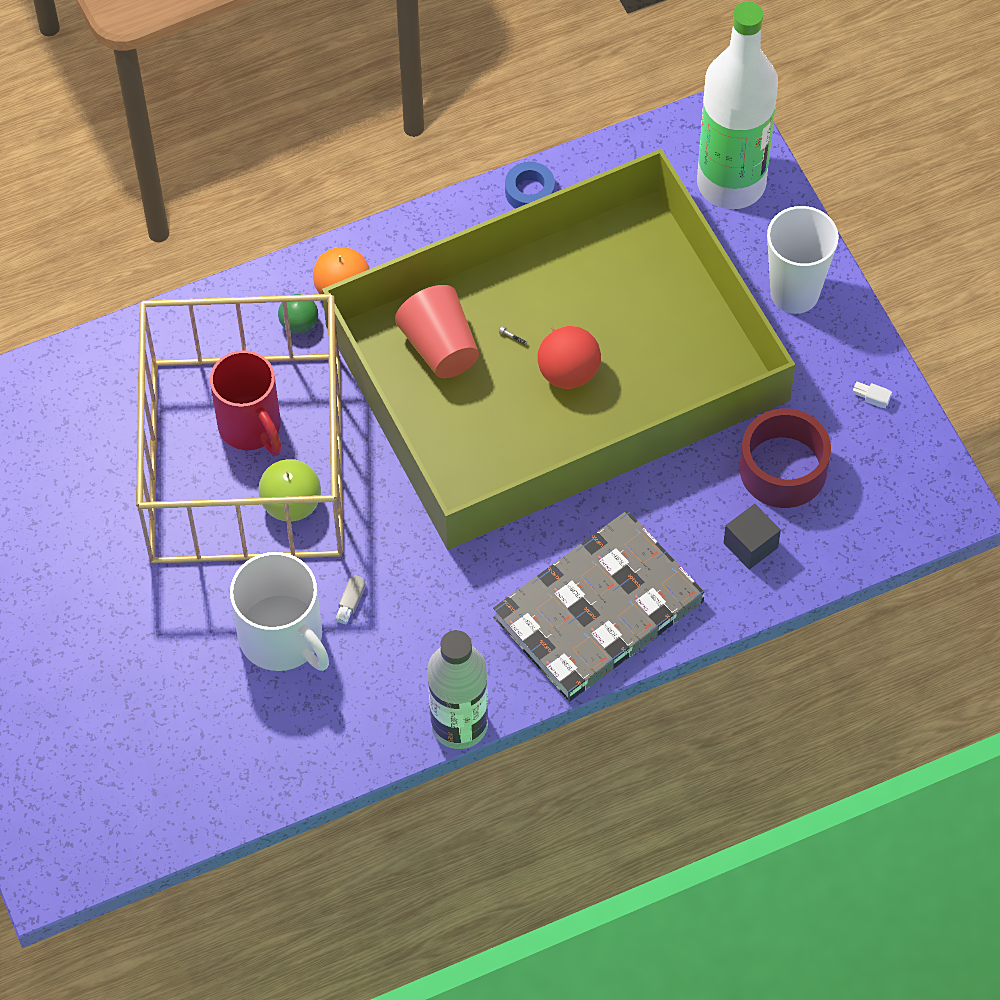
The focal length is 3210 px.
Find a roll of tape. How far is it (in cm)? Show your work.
Pixel: (528, 174)
Edge pixels: (505, 191), (550, 172)
Size in pixels = √((550 - 505)² + (191 - 172)²) = 49 px
Physical size ≈ 5.4 cm
Depth = focal length × physical size / size in pixels = 3210 × 5.4 / 49 = 353.8 cm
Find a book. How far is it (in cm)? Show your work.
Pixel: (598, 605)
Edge pixels: (528, 656), (667, 553)
Size in pixels = √((667 - 528)² + (656 - 553)²) = 173 px
Physical size ≈ 18.2 cm
Depth = focal length × physical size / size in pixels = 3210 × 18.2 / 173 = 337.7 cm
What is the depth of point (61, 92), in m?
4.424
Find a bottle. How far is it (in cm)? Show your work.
Pixel: (458, 692)
Edge pixels: (429, 690), (486, 688)
Size in pixels = √((486 - 429)² + (690 - 688)²) = 57 px
Physical size ≈ 5.5 cm
Depth = focal length × physical size / size in pixels = 3210 × 5.5 / 57 = 309.7 cm
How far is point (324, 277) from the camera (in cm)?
340.2
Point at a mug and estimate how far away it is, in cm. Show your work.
Pixel: (246, 401)
Edge pixels: (238, 351), (251, 449)
Size in pixels = √((251 - 238)² + (449 - 351)²) = 99 px
Physical size ≈ 10.4 cm
Depth = focal length × physical size / size in pixels = 3210 × 10.4 / 99 = 337.2 cm
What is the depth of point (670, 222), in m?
3.485
